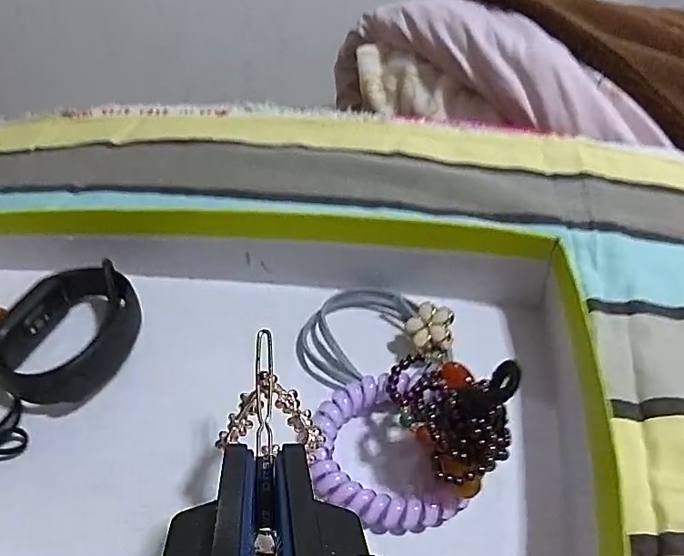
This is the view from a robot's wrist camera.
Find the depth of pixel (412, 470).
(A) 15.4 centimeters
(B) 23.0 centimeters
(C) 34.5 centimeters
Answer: (A) 15.4 centimeters
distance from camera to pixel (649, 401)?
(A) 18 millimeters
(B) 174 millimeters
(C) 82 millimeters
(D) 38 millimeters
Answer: (B) 174 millimeters
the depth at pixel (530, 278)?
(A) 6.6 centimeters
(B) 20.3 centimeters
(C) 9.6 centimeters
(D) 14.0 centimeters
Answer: (B) 20.3 centimeters
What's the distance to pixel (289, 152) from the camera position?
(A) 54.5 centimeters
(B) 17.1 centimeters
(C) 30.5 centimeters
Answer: (C) 30.5 centimeters
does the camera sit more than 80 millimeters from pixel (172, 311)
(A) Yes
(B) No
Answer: (A) Yes
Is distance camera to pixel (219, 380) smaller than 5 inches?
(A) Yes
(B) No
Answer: (B) No
